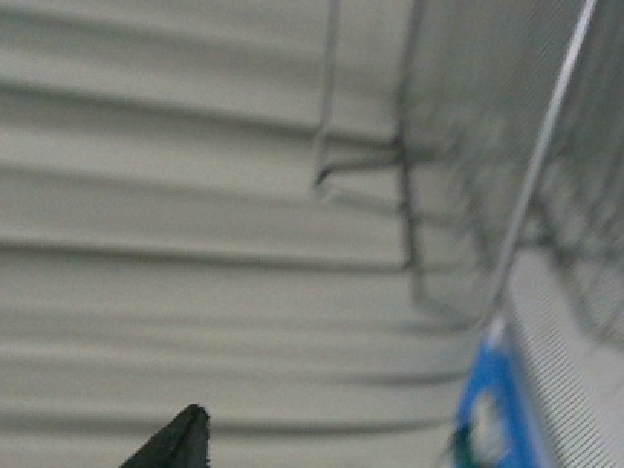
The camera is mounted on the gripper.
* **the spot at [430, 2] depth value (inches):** 22.1
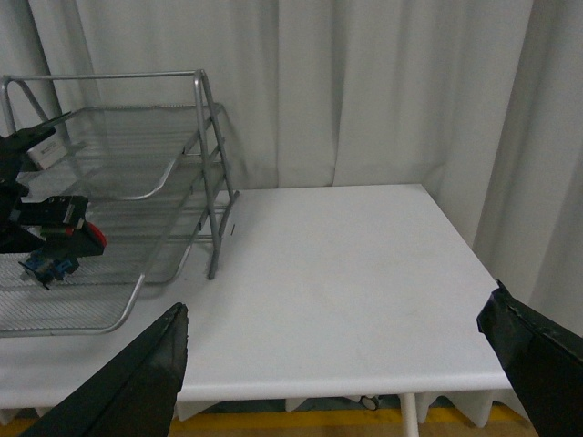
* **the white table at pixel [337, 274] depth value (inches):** 20.7
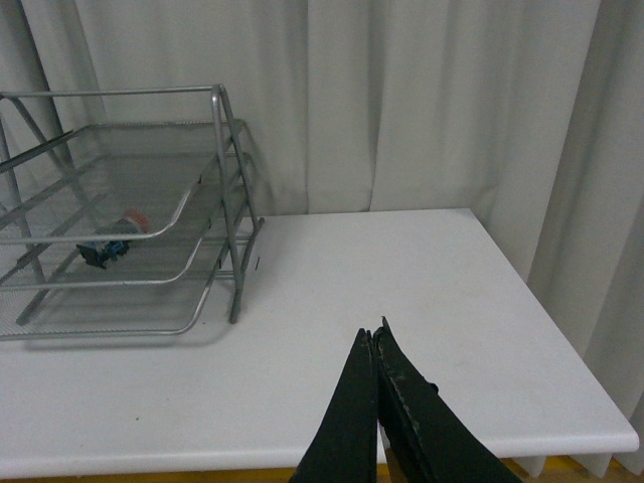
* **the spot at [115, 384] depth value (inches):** 16.7
